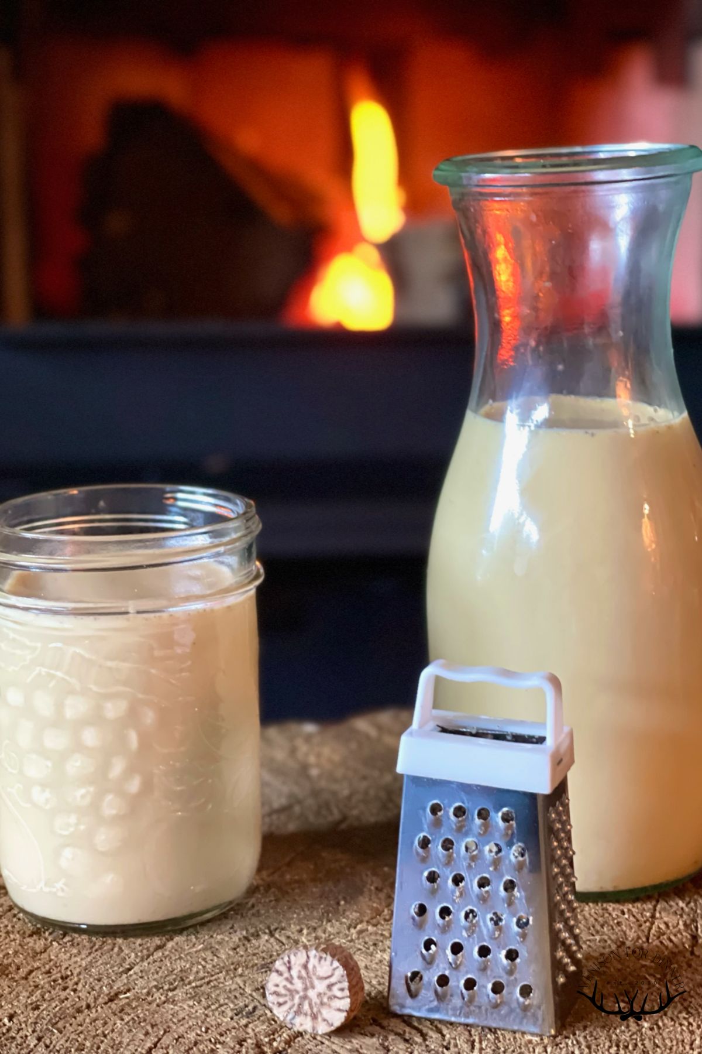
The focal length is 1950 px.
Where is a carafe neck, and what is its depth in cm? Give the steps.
Location: (573, 290)
Edge pixels: (568, 393), (577, 182)
Size in pixels = √((577 - 568)² + (393 - 182)²) = 211 px
Physical size ≈ 6.2 cm
Distance from the camera = focal length × physical size / size in pixels = 1950 × 6.2 / 211 = 57.3 cm
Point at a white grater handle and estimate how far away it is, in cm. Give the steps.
Location: (491, 679)
Edge pixels: (419, 681), (562, 700)
Size in pixels = √((562 - 419)² + (700 - 681)²) = 144 px
Physical size ≈ 3.8 cm
Distance from the camera = focal length × physical size / size in pixels = 1950 × 3.8 / 144 = 51.5 cm
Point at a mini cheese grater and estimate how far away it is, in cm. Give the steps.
Location: (484, 865)
Edge pixels: (481, 669), (487, 1023)
Size in pixels = √((487 - 481)² + (1023 - 669)²) = 354 px
Physical size ≈ 9.1 cm
Distance from the camera = focal length × physical size / size in pixels = 1950 × 9.1 / 354 = 50.1 cm
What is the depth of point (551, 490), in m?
0.57
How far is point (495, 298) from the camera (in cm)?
58.1
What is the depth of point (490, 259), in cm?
57.7
